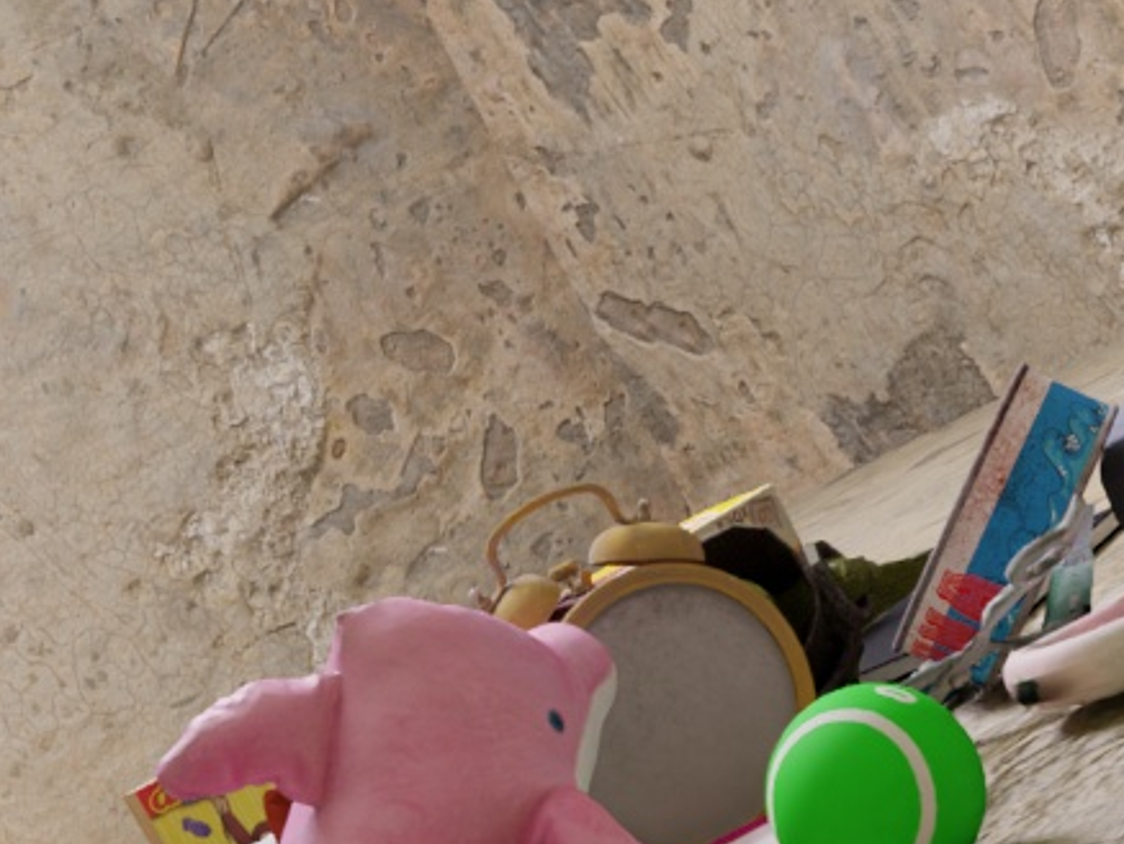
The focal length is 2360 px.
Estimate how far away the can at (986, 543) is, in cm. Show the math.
Endpoints: (1072, 387), (930, 691)
Physical size ≈ 13.8 cm
Size in pixels = √((1072 - 930)² + (691 - 387)²) = 336 px
Distance from the camera = focal length · physical size / size in pixels = 2360 · 13.8 / 336 = 96.9 cm
